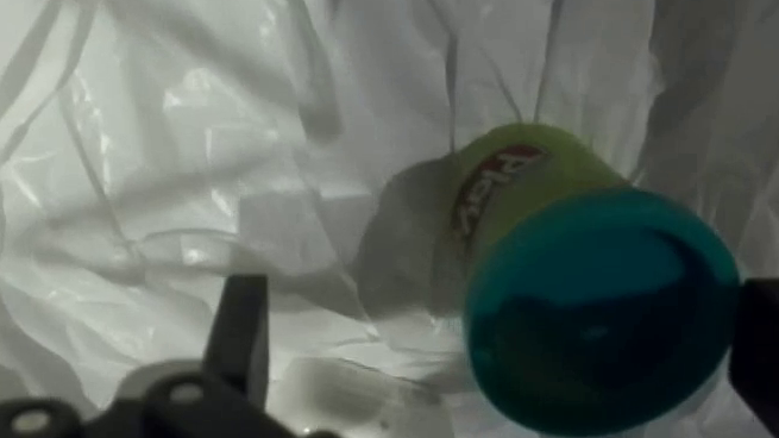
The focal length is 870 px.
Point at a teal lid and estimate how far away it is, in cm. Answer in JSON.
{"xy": [602, 291], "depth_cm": 15.5}
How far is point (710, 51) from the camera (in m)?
0.197
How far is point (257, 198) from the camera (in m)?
0.207
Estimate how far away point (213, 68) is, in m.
0.193
